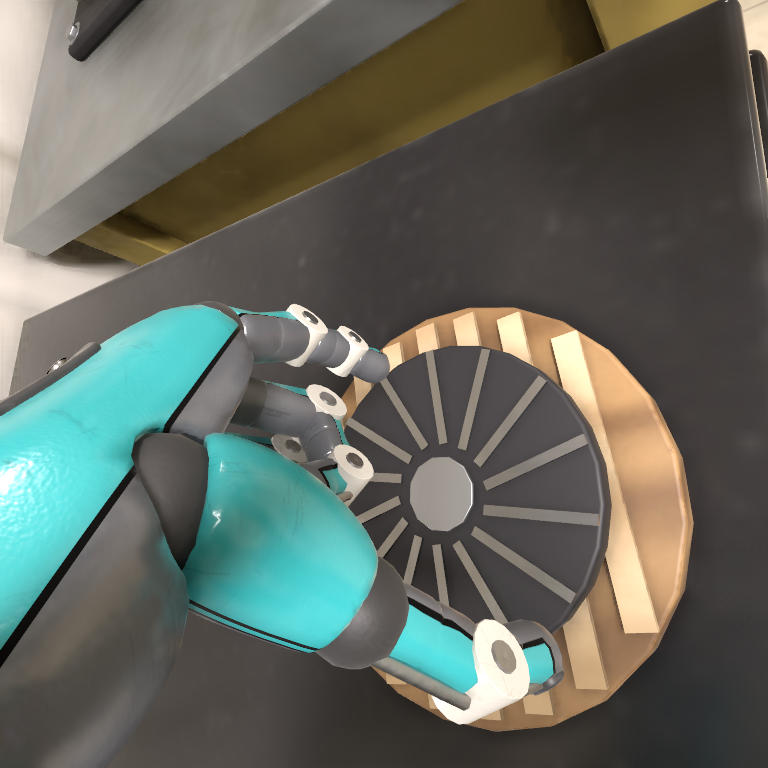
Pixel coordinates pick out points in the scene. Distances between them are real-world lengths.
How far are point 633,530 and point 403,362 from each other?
0.091m

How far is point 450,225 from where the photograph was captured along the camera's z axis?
21.2 centimetres

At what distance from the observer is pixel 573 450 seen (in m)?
0.143

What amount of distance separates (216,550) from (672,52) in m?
0.208

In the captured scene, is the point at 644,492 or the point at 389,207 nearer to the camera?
the point at 644,492

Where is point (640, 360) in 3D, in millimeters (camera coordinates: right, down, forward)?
(79, -7, 158)

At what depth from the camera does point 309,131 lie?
394 mm

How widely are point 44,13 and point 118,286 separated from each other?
448mm

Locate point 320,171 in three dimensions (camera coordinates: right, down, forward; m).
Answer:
(-0.055, -0.183, 0.441)

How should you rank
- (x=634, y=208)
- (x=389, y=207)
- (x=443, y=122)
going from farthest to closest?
(x=443, y=122), (x=389, y=207), (x=634, y=208)

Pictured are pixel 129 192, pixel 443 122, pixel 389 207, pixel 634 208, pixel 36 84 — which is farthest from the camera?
pixel 36 84

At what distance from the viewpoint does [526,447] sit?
0.152 meters

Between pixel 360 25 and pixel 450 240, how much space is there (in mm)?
138

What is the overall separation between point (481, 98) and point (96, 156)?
29.0cm

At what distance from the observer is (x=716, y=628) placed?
0.439ft

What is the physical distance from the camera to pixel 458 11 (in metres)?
0.293

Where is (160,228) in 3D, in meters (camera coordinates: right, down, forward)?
(-0.238, -0.166, 0.546)

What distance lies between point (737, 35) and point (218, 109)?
274mm

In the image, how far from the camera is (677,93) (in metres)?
0.167

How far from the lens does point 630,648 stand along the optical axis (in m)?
0.134

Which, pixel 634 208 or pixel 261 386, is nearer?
pixel 261 386

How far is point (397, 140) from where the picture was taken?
400 mm

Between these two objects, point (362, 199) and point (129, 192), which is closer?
point (362, 199)
